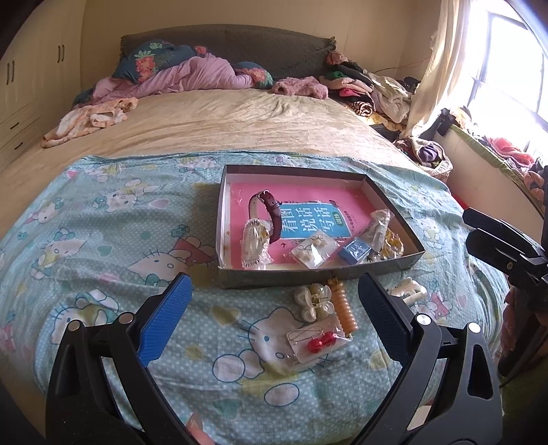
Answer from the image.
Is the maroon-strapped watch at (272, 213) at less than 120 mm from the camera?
no
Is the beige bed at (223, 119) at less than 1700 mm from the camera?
yes
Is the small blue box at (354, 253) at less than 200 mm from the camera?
no
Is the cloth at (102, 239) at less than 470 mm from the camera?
yes
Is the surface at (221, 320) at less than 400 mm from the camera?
yes
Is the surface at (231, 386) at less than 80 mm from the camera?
no
